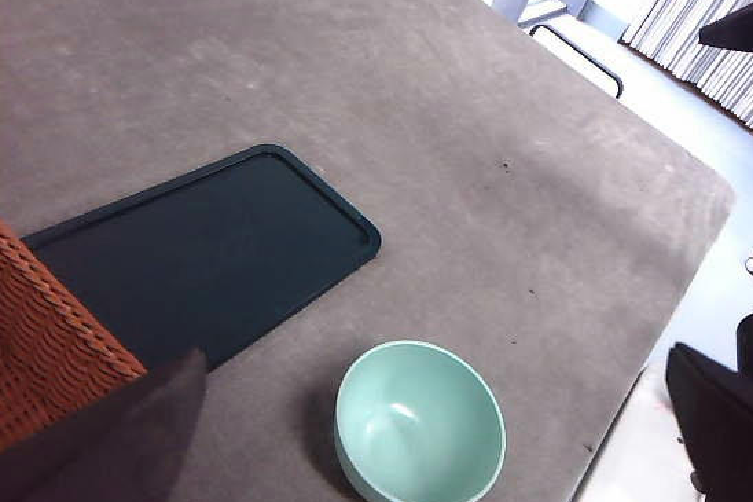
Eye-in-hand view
Question: What does the arm have to do, in the gripper's frame, to bring its fingertips to the bowl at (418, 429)?
Answer: The move is 0.017 m left, 0.244 m down and 0.277 m forward.

